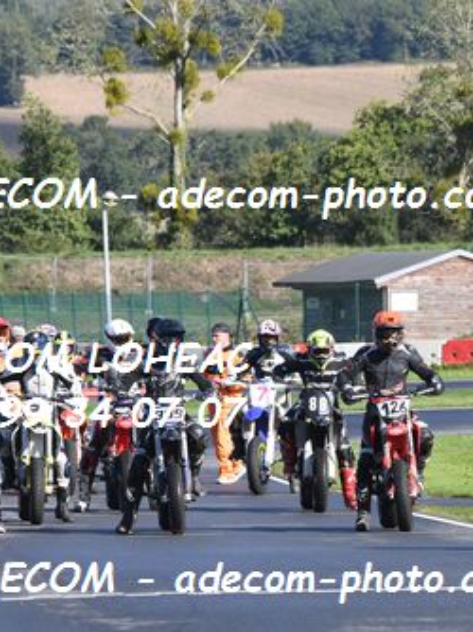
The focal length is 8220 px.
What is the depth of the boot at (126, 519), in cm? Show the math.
Edge pixels: (129, 499), (122, 535)
Physical size ≈ 29.0 cm
Apparent size = sqrt((129 - 122)^2 + (535 - 499)^2) = 37 px
Distance = focal length * physical size / apparent size = 8220 * 29.0 / 37 = 6442.7 cm
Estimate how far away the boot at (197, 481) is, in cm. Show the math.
Edge pixels: (196, 463), (196, 499)
Physical size ≈ 29.7 cm
Apparent size = 499 - 463 = 36 px
Distance = focal length * physical size / apparent size = 8220 * 29.7 / 36 = 6781.5 cm
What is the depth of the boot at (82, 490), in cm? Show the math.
Edge pixels: (86, 473), (81, 513)
Physical size ≈ 36.3 cm
Apparent size = sqrt((86 - 81)^2 + (513 - 473)^2) = 40 px
Distance = focal length * physical size / apparent size = 8220 * 36.3 / 40 = 7459.6 cm
